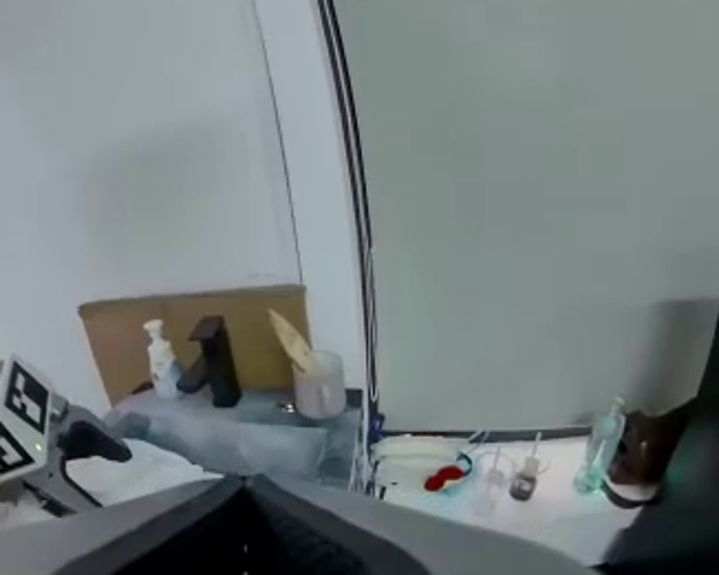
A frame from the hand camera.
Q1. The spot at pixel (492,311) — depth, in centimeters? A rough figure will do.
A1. About 85 centimeters

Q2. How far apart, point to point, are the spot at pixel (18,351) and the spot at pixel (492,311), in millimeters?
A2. About 1446 millimeters

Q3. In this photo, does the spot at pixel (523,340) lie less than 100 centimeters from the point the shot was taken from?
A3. Yes

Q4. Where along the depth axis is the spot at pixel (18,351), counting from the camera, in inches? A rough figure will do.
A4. About 28 inches

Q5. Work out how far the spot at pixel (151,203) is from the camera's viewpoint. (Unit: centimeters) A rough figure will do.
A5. About 59 centimeters

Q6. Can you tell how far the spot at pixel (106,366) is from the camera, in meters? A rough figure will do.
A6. About 0.67 meters

